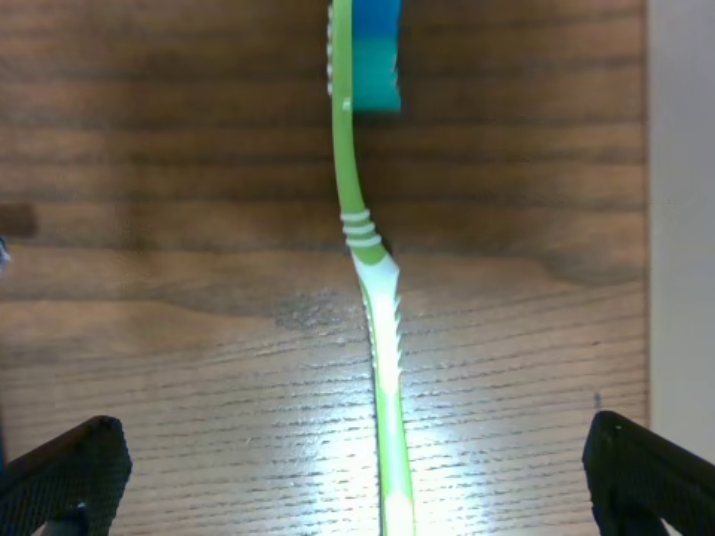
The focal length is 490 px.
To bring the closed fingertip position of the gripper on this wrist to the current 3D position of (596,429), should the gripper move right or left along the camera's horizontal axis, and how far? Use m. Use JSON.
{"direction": "right", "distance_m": 0.050}

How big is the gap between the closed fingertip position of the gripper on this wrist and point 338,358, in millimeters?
48

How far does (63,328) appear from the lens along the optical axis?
0.14 metres

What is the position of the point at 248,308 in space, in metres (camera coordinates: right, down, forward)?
(-0.032, 0.012, 0.139)

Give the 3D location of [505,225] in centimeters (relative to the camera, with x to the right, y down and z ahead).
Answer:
(4.2, -1.2, 13.9)

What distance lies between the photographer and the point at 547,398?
14.8 cm

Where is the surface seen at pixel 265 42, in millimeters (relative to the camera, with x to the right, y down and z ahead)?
(-24, -60, 127)

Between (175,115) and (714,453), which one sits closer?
(175,115)

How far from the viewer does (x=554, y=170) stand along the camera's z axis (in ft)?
0.45

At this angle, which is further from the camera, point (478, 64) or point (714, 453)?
point (714, 453)

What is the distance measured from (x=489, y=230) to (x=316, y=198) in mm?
50

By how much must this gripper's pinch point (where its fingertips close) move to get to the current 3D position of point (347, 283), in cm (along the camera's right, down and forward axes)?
(0.1, -2.9, 4.4)

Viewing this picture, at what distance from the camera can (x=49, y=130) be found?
0.13 m

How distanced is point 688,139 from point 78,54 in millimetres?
168

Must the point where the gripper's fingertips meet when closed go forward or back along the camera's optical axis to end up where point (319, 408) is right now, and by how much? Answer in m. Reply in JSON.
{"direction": "forward", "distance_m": 0.050}

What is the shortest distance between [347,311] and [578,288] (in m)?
0.07

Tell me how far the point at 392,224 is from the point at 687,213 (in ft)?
0.28

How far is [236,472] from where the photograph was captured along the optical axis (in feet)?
0.48

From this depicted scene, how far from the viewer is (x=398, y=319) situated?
141 millimetres

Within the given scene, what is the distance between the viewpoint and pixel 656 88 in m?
0.13

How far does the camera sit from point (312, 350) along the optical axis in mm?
142

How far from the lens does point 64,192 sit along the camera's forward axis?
13.0 centimetres

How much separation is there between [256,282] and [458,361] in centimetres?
6.4

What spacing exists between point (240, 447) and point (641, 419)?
0.12 metres
